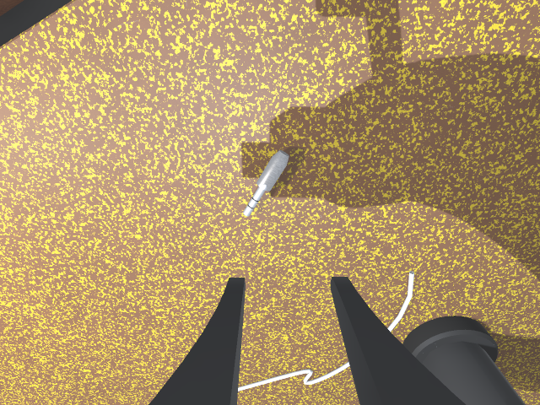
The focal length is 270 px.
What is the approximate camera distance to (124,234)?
0.811 feet

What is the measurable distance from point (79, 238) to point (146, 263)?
2.49 inches

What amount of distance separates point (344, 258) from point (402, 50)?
17.1 cm

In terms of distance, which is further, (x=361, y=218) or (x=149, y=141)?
(x=361, y=218)

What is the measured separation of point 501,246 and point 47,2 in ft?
3.655

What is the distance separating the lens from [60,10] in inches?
6.84

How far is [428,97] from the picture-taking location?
191 mm

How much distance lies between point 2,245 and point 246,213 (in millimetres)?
239

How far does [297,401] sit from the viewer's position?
1.161 ft

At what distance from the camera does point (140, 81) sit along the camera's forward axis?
0.191m

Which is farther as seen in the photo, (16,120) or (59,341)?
(59,341)

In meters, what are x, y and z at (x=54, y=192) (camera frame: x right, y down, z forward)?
(-0.184, -0.008, 0.230)

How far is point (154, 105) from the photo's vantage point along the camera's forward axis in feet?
0.648

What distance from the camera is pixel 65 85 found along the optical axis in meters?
0.193

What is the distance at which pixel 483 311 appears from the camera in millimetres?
278

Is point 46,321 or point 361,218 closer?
point 361,218

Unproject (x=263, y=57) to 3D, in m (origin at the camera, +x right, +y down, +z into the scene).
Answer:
(-0.004, -0.098, 0.183)
